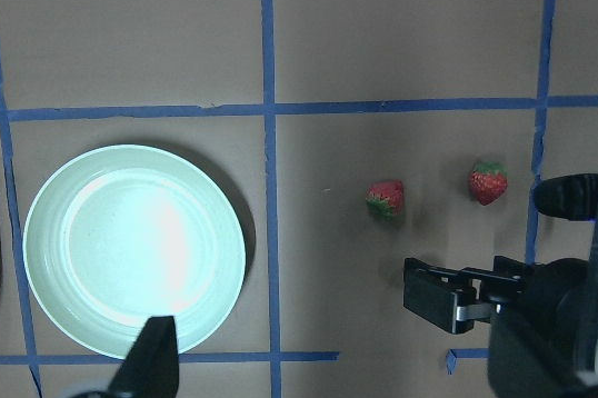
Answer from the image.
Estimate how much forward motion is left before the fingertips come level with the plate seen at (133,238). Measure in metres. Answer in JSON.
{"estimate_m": 0.307}
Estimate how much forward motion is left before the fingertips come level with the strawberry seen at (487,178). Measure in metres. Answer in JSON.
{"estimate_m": 0.289}
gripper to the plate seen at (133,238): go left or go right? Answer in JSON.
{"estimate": "left"}
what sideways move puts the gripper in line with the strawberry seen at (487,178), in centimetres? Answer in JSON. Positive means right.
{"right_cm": 14.4}
